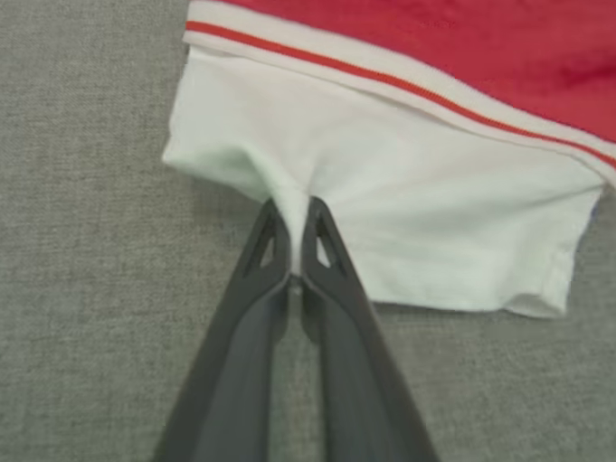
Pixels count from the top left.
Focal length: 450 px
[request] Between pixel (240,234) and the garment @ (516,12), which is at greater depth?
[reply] The garment @ (516,12) is the more distant one.
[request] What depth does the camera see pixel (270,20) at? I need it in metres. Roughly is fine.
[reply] About 0.16 metres.
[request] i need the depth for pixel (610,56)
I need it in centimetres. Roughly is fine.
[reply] Roughly 16 centimetres.
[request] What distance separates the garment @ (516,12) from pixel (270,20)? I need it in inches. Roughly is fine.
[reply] My estimate is 4 inches.
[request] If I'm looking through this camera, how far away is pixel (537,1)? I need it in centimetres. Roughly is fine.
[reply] Looks like 16 centimetres.
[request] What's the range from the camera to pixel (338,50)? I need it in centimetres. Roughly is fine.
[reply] It's 16 centimetres away.
